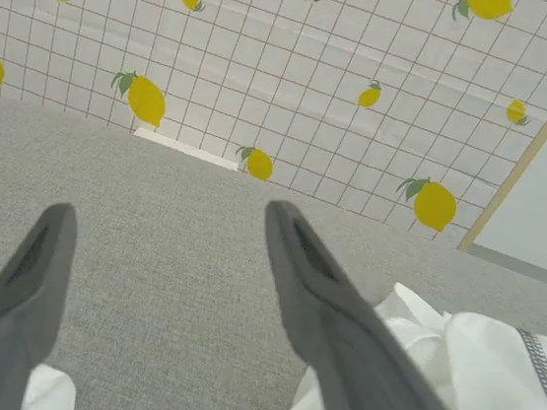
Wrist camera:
[request] Which is the far one, the lemon-patterned grid wall located at (261, 24) or the point at (111, 201)?
(A) the point at (111, 201) (B) the lemon-patterned grid wall located at (261, 24)
[reply] B
[request] Is the separation between the point at (531, 228) and the camera under 0.58 m?
(A) No (B) Yes
[reply] A
[request] Which one is less deep in the scene, the point at (424, 197) or the point at (250, 389)?
(A) the point at (424, 197) (B) the point at (250, 389)
[reply] B
[request] Camera distance of the point at (543, 211)?
(A) 1.184 m (B) 0.714 m (C) 3.251 m (D) 1.961 m
[reply] A
[request] Kindly provide the distance between the lemon-patterned grid wall located at (261, 24) and the point at (111, 201).
(A) 0.966 m (B) 0.625 m (C) 1.493 m
[reply] B
[request] Estimate the camera's range to the point at (496, 334).
(A) 0.495 m (B) 0.271 m
[reply] B
[request] Range to the point at (463, 212)?
(A) 0.519 m (B) 1.027 m
[reply] B
